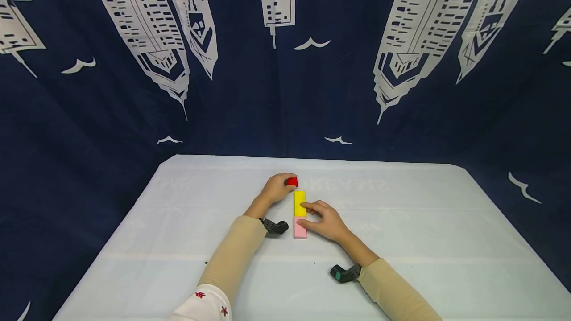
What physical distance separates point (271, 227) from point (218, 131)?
1.202 ft

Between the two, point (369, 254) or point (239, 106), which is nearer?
point (369, 254)

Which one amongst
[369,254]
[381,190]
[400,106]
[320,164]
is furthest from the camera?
[320,164]

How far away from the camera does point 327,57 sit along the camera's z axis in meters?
0.48

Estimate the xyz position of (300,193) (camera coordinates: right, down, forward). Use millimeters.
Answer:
(58, 103, 604)

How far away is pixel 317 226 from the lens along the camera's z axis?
0.49 metres

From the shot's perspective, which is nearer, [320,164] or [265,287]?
[265,287]

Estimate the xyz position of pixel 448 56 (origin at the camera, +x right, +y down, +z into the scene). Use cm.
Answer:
(34.5, -23.7, 43.3)

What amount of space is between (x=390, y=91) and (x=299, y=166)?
343 mm

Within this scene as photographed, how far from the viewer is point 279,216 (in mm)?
552

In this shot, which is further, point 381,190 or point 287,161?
point 287,161

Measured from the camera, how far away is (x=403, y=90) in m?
0.52

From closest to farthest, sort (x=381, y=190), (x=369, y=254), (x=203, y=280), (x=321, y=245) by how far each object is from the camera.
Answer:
(x=203, y=280)
(x=369, y=254)
(x=321, y=245)
(x=381, y=190)

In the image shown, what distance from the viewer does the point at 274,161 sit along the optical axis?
71.9 cm

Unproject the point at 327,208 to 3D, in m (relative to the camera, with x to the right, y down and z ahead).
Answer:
(0.116, 0.129, 0.519)

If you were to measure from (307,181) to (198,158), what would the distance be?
38.9 centimetres

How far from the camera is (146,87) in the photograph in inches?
21.82

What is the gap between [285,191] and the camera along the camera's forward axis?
577 mm

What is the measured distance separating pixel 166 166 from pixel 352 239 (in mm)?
621

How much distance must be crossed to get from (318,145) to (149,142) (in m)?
0.52

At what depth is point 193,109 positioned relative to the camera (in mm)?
604

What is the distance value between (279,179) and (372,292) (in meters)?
0.33

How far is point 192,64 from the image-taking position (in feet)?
1.64
